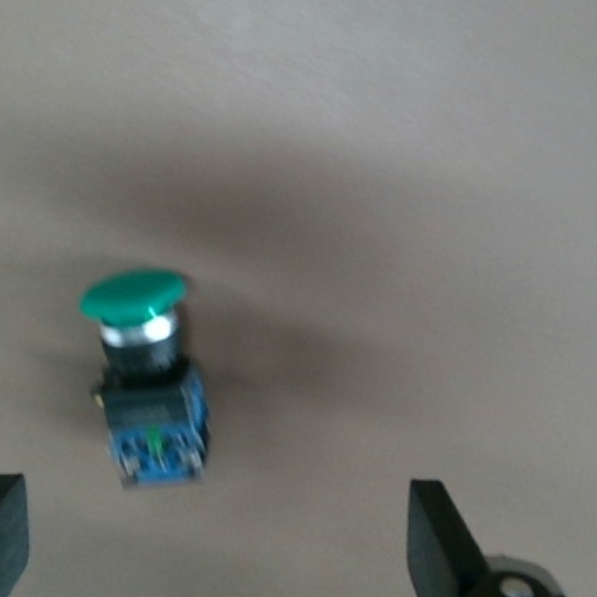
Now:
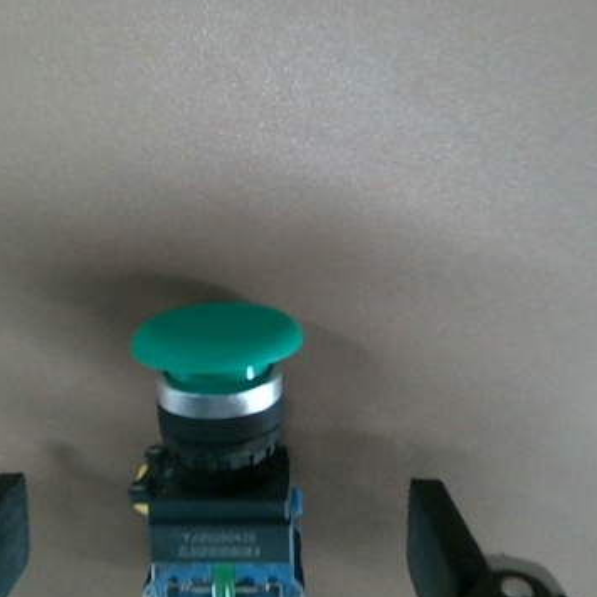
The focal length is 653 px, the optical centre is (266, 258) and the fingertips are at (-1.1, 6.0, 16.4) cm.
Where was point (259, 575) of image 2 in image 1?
[174, 432]
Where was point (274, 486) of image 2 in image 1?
[177, 380]
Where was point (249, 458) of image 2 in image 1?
[159, 367]
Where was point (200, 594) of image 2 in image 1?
[141, 446]
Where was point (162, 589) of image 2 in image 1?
[118, 445]
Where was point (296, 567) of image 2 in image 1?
[201, 424]
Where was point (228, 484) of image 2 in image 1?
[148, 381]
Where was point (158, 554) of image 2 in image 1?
[112, 423]
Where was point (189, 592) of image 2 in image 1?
[134, 445]
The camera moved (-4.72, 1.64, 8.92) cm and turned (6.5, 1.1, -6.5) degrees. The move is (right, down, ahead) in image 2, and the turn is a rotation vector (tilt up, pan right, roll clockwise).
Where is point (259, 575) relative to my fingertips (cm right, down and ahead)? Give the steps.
Same point in image 1: (174, 432)
Lens distortion: small
Without the rotation = (174, 432) rotated by (-6.5, -1.1, 6.5) degrees = (133, 502)
Disparity in x = 133 - 259 = -126 px
Pixels from centre = 133 - 266 = -133 px
Depth = (focal length * move right - pixels from centre * move ahead) / disparity = (653 * (-4.72) - (-133) * 8.92) / (-126) = (-3082.16 - (-1186.36)) / (-126) = -1895.8 / (-126) = 15.0 cm
Right of the camera = (x - centre x) * depth / focal length = (259 - 266) * 15.0 / 653 = -0.2 cm
Down from the camera = (y - centre y) * depth / focal length = (575 - 258) * 15.0 / 653 = 7.3 cm
Offset = (right, down, depth) - fingertips = (-0.2, 7.3, 15.0) - (-1.1, 6.0, 16.4) = (0.9, 1.3, -1.4) cm
Would the fingertips close on that exact spot? maybe
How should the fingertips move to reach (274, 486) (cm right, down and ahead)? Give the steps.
Same point in image 1: (177, 380)
Lens distortion: small
Without the rotation = (177, 380) rotated by (-6.5, -1.1, 6.5) degrees = (144, 447)
Disparity in x = 144 - 274 = -130 px
Pixels from centre = 144 - 266 = -122 px
Depth = (focal length * move right - pixels from centre * move ahead) / disparity = (653 * (-4.72) - (-122) * 8.92) / (-130) = (-3082.16 - (-1088.24)) / (-130) = -1993.92 / (-130) = 15.3 cm
Right of the camera = (x - centre x) * depth / focal length = (274 - 266) * 15.3 / 653 = 0.2 cm
Down from the camera = (y - centre y) * depth / focal length = (486 - 258) * 15.3 / 653 = 5.3 cm
Offset = (right, down, depth) - fingertips = (0.2, 5.3, 15.3) - (-1.1, 6.0, 16.4) = (1.3, -0.7, -1.1) cm
Would the fingertips close on that exact spot? yes
